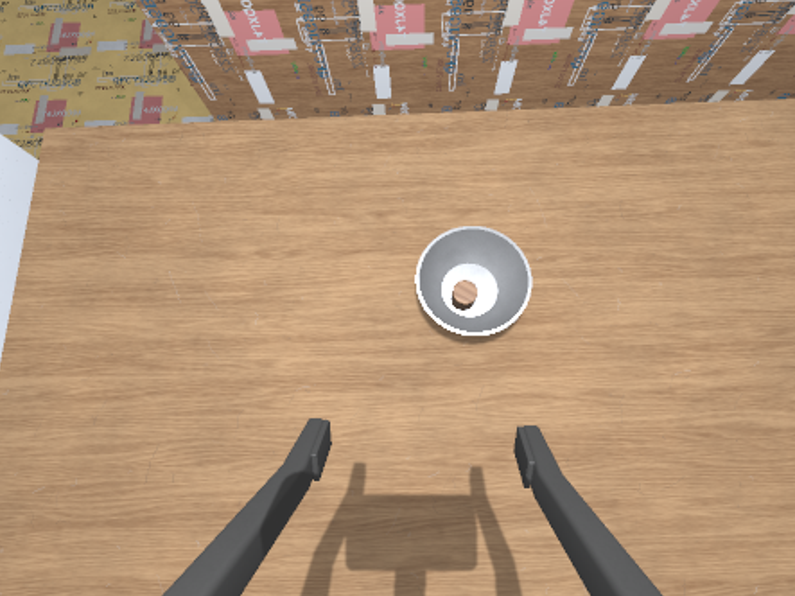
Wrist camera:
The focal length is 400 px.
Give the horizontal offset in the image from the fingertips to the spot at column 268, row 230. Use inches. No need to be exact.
left 6 in

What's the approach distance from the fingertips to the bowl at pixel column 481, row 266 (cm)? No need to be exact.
approx. 26 cm

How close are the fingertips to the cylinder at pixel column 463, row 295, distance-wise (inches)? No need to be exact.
approx. 9 in

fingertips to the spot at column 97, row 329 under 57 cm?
yes

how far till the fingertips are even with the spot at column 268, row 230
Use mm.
approx. 283 mm

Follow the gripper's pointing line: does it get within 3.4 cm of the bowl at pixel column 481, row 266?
no

